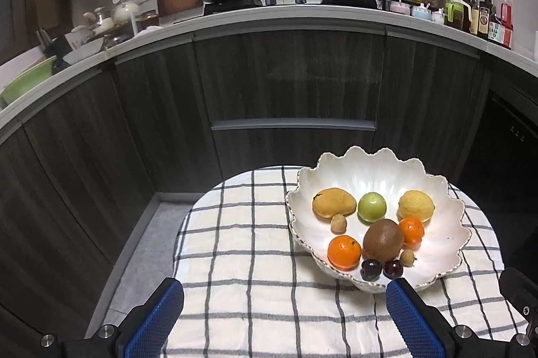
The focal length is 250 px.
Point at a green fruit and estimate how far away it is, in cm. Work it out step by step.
Location: (372, 207)
Edge pixels: (357, 214), (385, 200)
Apparent size = √((385 - 357)² + (214 - 200)²) = 31 px
True size ≈ 5.0 cm
Depth = focal length · true size / apparent size = 250 · 5.0 / 31 = 40.3 cm
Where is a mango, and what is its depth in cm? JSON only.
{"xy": [334, 203], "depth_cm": 38.2}
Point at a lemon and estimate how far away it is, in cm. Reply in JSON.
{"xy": [416, 205], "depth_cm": 35.1}
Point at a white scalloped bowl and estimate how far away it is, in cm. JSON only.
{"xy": [440, 186], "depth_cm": 37.1}
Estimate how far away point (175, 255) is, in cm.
37.4
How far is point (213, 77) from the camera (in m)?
0.72
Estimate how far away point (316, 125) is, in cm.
81.3
